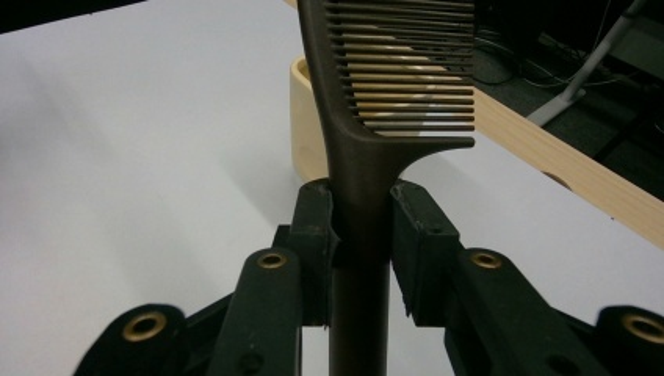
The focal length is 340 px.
1. Estimate the depth separation of the spot at pixel 118,132 relative to the cup at 307,130. [millimeters]
84 mm
2. Let me know the depth of the comb at 376,101. [millimeters]
94 mm
3. Which one is less deep in the scene, the spot at pixel 274,180 or the spot at pixel 224,99?
the spot at pixel 274,180
4. The comb at 376,101 from the spot at pixel 458,223, distance, in millimeters?
227 mm
5. Which is further into the scene, the spot at pixel 458,223 or the spot at pixel 624,90?
the spot at pixel 624,90
6. Tell me the distance from the camera to the spot at pixel 25,336. [millimeters]
217 mm
7. How far is the spot at pixel 342,165 from where the picture was taken, in millimeters?
93 mm
